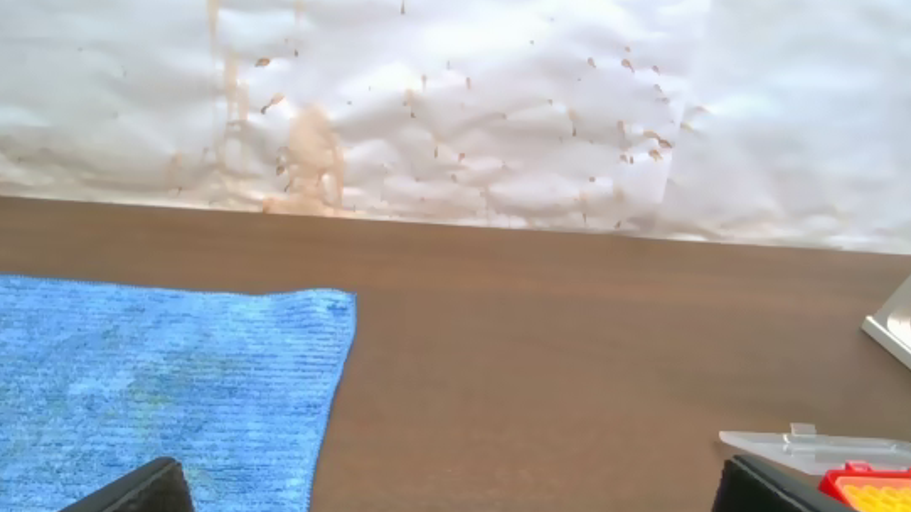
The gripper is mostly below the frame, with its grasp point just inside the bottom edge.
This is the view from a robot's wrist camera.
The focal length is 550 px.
- offset from gripper axis to the tip box at (906, 511): 0.202 m to the right, 0.123 m down
- the cloth at (113, 405) along-axis offset from the jaw tips: 0.185 m
- TCP to the tip box at (906, 511) along tool axis: 0.116 m
